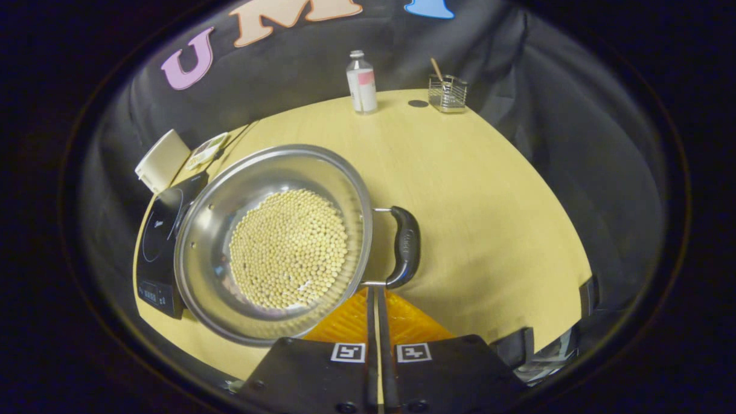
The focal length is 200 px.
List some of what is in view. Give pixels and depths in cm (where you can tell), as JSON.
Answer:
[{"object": "bench", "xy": [471, 187], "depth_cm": 26.9}, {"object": "pot", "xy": [272, 241], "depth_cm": 24.0}, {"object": "dark handle", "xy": [406, 247], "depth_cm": 16.4}, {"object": "wire holder", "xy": [447, 91]}, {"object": "bottle", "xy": [361, 84], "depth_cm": 35.1}]

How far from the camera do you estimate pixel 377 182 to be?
0.947 ft

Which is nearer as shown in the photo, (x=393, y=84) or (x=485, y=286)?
(x=485, y=286)

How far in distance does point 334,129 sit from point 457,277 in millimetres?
398

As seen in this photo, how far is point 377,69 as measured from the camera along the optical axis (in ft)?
1.531

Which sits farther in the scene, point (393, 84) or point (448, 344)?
point (393, 84)

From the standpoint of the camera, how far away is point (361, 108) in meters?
0.412

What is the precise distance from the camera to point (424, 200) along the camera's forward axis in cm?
26.1

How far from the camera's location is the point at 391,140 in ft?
1.157

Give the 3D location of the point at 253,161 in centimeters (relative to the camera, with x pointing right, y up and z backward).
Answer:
(-18.1, 8.2, -26.1)

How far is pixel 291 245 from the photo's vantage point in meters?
0.235

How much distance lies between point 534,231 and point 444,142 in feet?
0.803

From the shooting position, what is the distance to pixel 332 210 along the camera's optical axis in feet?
0.835

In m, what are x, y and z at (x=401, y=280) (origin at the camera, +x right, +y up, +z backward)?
(0.028, -0.070, -0.152)

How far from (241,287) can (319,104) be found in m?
0.586

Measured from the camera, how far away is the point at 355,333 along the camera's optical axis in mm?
80

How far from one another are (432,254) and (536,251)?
0.163m

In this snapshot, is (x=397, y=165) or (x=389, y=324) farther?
(x=397, y=165)
